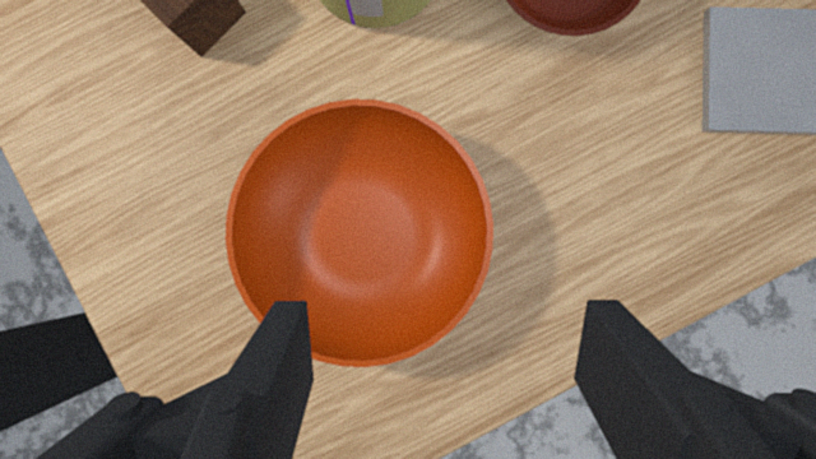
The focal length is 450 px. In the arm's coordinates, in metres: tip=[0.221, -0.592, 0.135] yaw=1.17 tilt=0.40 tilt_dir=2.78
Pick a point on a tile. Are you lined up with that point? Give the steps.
Tile: pixel (759, 70)
Going straight down, the gripper lands at: (426, 286)
Offset right in the picture: about 0.174 m
Offset up in the picture: about 0.114 m
Picture right, in the arm's axes = (cos(yaw), sin(yaw)) = (cos(1.17), sin(1.17)) = (0.390, 0.921)
Picture up, in the arm's axes = (-sin(yaw), cos(yaw)) = (-0.921, 0.390)
Move = offset right * picture right + offset up * picture up = 0.174 * (0.390, 0.921) + 0.114 * (-0.921, 0.390) = (-0.037, 0.205) m
Goal = tip + move = (0.221, -0.592) + (-0.037, 0.205) = (0.184, -0.387) m
Length of the move = sqrt((-0.037)^2 + 0.205^2) = 0.208 m
Lined up (within 0.02 m)? 0.208 >= 0.02, so no
